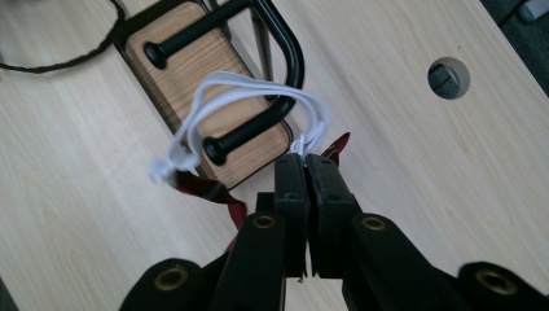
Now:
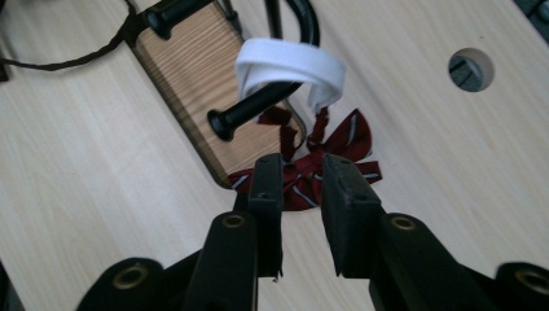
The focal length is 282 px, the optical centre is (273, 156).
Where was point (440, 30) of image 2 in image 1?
[421, 39]
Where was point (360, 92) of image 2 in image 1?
[344, 98]
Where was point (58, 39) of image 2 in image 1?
[46, 41]
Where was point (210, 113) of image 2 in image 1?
[205, 140]
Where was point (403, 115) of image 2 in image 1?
[385, 121]
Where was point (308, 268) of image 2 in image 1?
hidden
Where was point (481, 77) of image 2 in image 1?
[458, 83]
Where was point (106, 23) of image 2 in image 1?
[95, 26]
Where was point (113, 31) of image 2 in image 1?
[102, 34]
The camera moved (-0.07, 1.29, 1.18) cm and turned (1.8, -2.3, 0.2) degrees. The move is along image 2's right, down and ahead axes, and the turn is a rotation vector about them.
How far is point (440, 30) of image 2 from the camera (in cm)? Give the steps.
In image 1: (421, 39)
Lens distortion: small
With the camera's turn undone = (421, 39) rotated by (-1.8, 2.3, -0.2) degrees = (433, 46)
Parallax in y = 46 - 30 = 16 px
Pixels from centre = 46 - 156 = -110 px
Depth = (focal length * move down - pixels from centre * move ahead) / parallax = (282 * 1.29 - (-110) * 1.18) / 16 = (363.78 - (-129.8)) / 16 = 493.58 / 16 = 30.8 cm
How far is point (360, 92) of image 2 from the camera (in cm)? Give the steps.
In image 1: (344, 98)
Lens distortion: small
With the camera's turn undone = (344, 98) rotated by (-1.8, 2.3, -0.2) degrees = (356, 106)
Parallax in y = 106 - 92 = 14 px
Pixels from centre = 106 - 156 = -50 px
Depth = (focal length * move down - pixels from centre * move ahead) / parallax = (282 * 1.29 - (-50) * 1.18) / 14 = (363.78 - (-59)) / 14 = 422.78 / 14 = 30.2 cm
